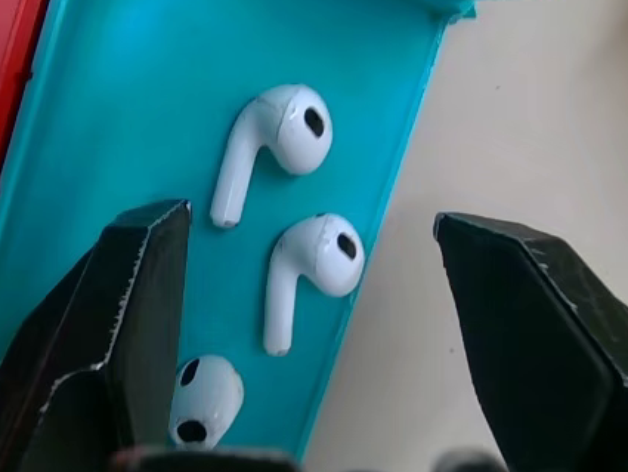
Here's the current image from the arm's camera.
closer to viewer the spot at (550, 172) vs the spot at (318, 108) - the spot at (318, 108)
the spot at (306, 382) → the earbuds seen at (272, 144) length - 0.052 m
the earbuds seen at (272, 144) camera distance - 0.107 m
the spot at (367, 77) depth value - 0.117 m
